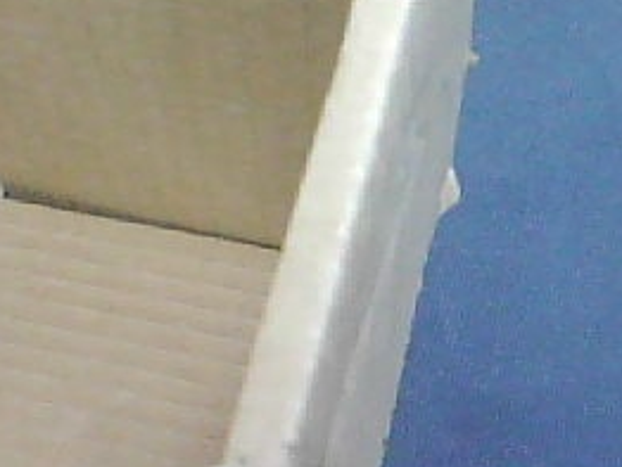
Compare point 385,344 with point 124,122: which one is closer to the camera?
point 385,344
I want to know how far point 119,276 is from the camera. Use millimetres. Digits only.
342
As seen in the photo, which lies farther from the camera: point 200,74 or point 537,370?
point 537,370
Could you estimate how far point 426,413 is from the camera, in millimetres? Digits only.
474
